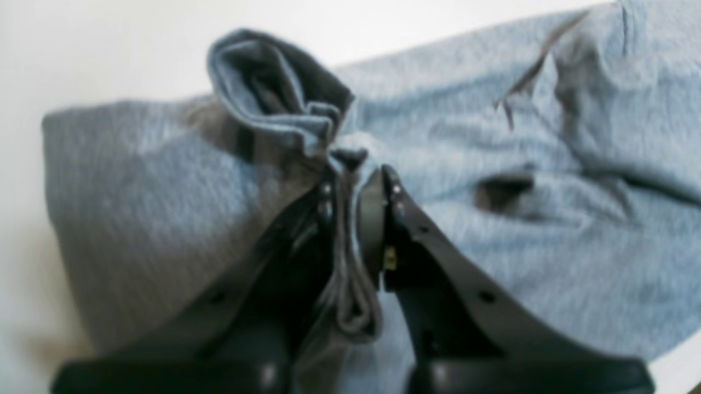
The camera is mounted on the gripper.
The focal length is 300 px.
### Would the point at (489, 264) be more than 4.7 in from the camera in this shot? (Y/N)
Y

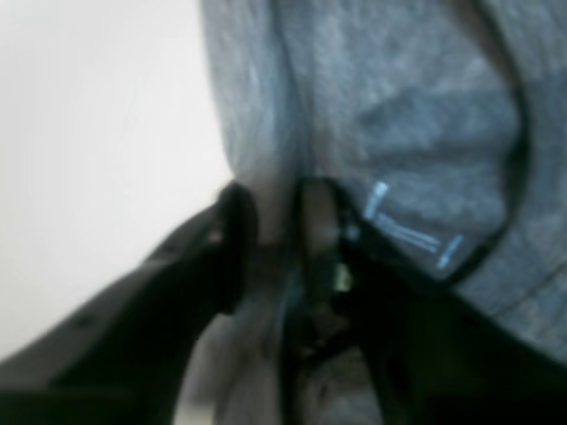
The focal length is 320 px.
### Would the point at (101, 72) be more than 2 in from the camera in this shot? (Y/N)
Y

